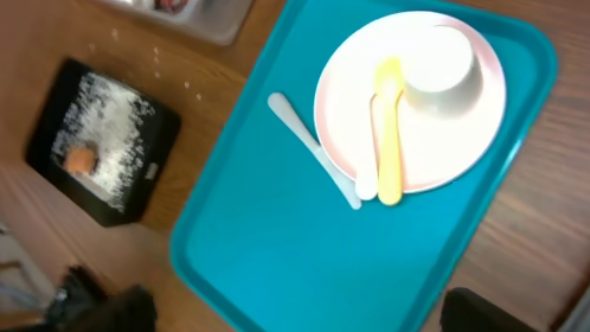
The side-to-side move that centers the gripper on the tray at (322, 274) is 1.0 inches right.
The tray at (322, 274) is at a depth of 16.0 inches.
